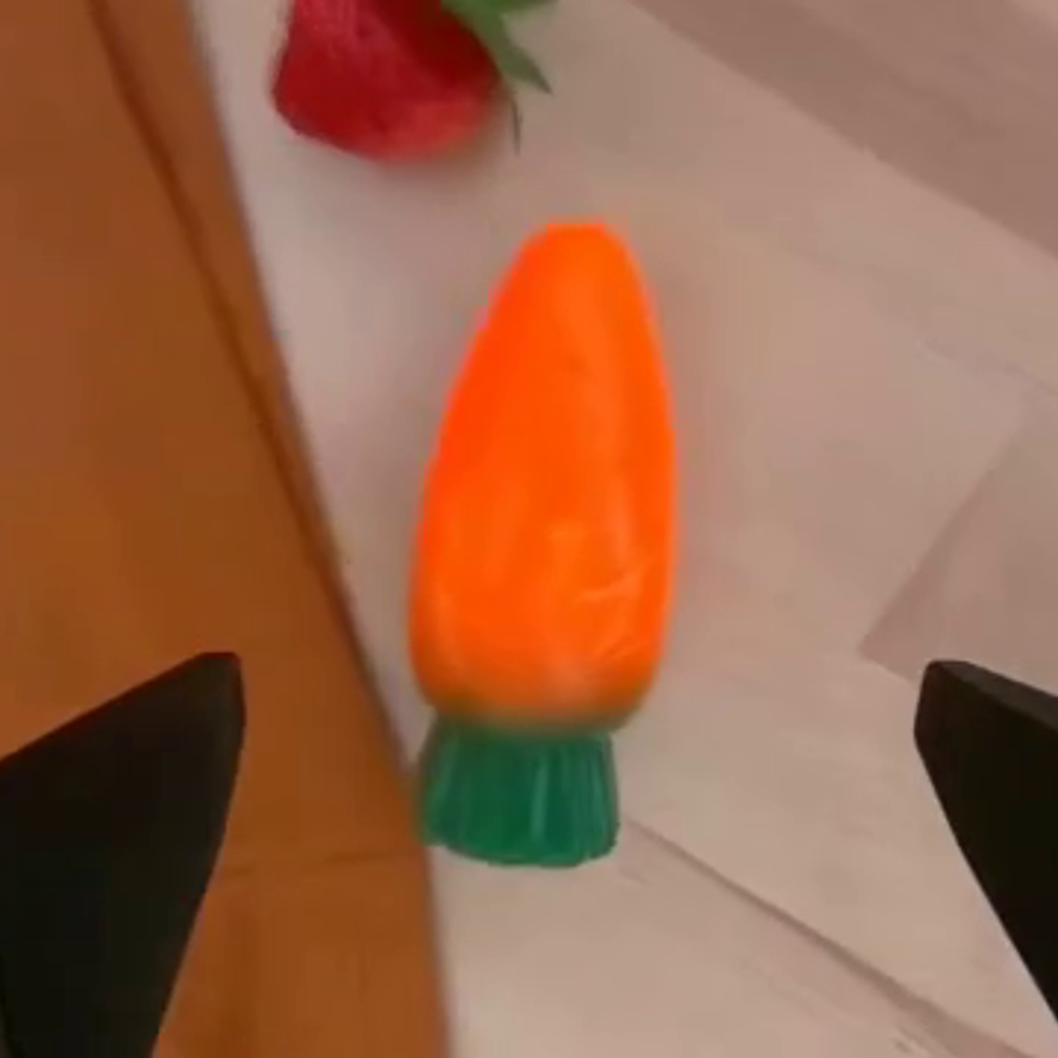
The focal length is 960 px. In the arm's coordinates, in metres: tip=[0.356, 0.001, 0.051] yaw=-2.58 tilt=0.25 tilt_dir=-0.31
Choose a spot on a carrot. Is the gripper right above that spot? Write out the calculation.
Carrot: at (548, 545)
Spot straight below the gripper: (583, 655)
Error right in the picture ~ -0.005 m
Error up in the picture ~ 0.014 m
Picture right, in the arm's axes = (cos(yaw), sin(yaw)) = (cos(-2.58), sin(-2.58)) = (-0.846, -0.533)
Picture up, in the arm's axes = (-sin(yaw), cos(yaw)) = (0.533, -0.846)
Move = error right * picture right + error up * picture up = -0.005 * (-0.846, -0.533) + 0.014 * (0.533, -0.846) = (0.012, -0.009) m
Target = tip + move = (0.356, 0.001) + (0.012, -0.009) = (0.368, -0.008) m
Length of the move = sqrt(0.012**2 + (-0.009)**2) = 0.015 m
Lined up (within 0.02 m)? 0.015 < 0.02, so yes
